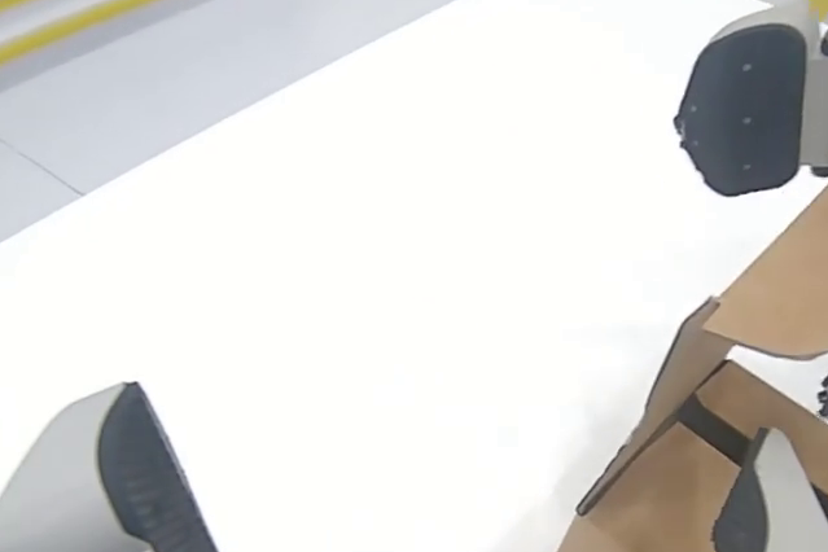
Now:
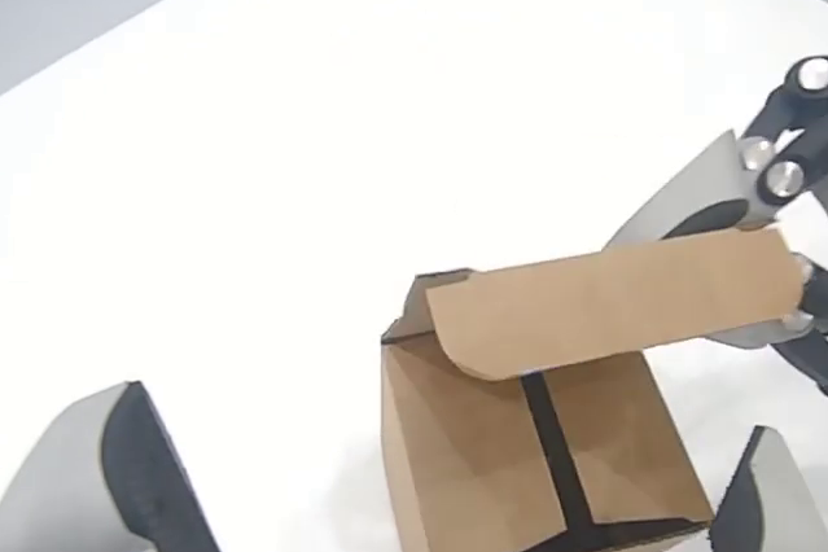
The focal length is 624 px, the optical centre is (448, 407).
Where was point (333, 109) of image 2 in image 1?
[482, 168]
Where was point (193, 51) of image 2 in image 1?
[352, 111]
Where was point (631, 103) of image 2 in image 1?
hidden
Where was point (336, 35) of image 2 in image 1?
[485, 100]
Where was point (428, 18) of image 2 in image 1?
[574, 87]
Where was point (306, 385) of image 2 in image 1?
[452, 433]
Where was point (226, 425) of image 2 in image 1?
[371, 467]
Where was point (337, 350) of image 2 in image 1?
[484, 400]
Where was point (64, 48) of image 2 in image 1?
[207, 114]
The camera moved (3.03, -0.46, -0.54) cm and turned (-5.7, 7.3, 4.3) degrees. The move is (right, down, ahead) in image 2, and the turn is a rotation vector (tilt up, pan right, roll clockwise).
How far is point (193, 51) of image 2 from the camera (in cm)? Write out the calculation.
In image 1: (352, 111)
Lens distortion: too large to triangulate
Estimated depth ≈ 38.0 cm
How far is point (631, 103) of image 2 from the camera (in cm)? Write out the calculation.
In image 1: hidden, so can't triangulate
Estimated depth ≈ 40.7 cm
